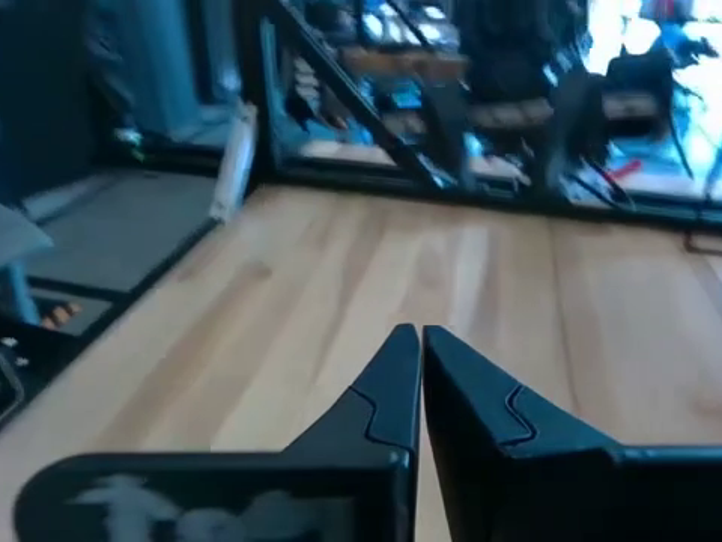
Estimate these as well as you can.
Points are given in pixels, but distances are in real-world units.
The vector from point x=283, y=125 to point x=17, y=331 has a length of 39 centimeters.
The segment joining point x=415, y=285 and point x=131, y=321 has a length of 25 centimeters.
Going straight from point x=546, y=366 to point x=355, y=76 covers 39 centimeters.
In this image, the depth of point x=355, y=76 is roughly 57 centimeters.
Comparing point x=283, y=125 with point x=546, y=366, the object at greater depth is point x=283, y=125.
